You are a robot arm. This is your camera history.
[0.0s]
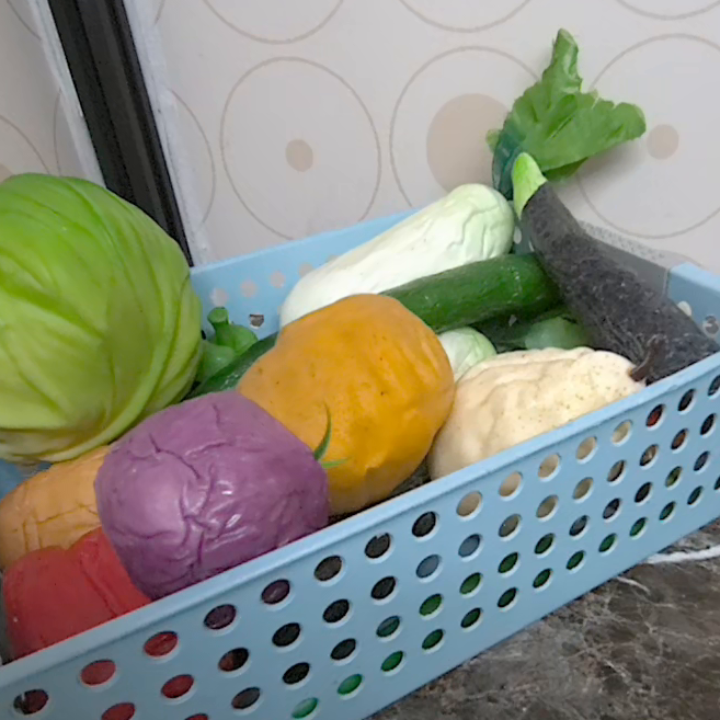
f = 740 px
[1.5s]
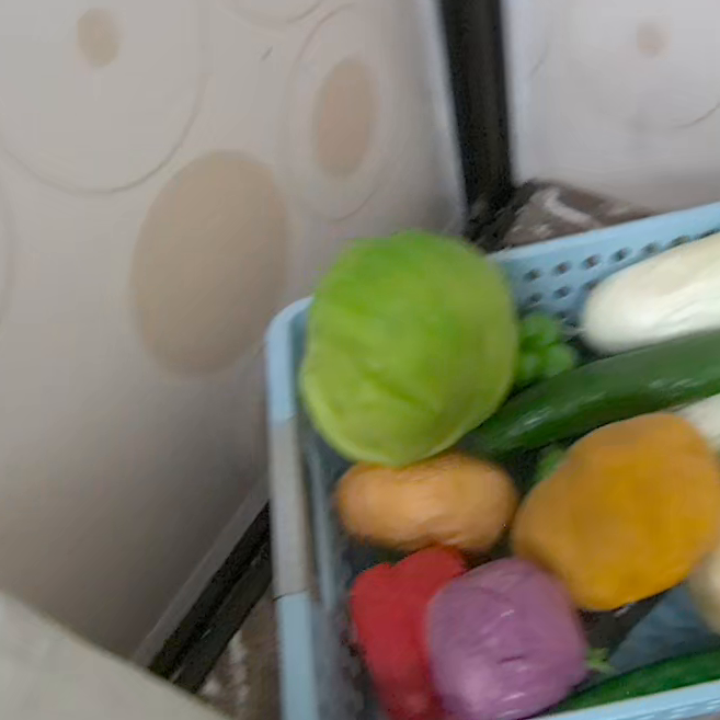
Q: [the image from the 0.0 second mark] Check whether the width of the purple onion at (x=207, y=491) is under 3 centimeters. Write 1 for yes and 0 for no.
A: 0
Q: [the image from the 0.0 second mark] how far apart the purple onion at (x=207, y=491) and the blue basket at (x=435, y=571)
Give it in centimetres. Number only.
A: 7.4
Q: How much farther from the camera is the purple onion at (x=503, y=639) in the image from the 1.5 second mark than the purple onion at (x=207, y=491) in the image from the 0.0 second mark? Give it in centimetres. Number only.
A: 6.8
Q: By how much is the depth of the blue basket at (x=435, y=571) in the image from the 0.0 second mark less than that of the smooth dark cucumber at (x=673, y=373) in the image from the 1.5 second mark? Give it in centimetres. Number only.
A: 10.6
